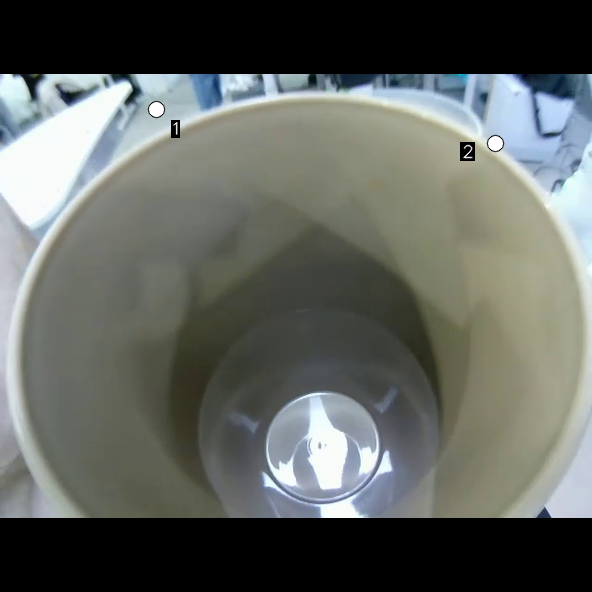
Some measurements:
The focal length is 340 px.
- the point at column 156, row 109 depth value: 2.75 metres
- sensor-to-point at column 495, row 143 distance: 1.61 metres
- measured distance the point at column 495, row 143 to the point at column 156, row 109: 2.98 metres
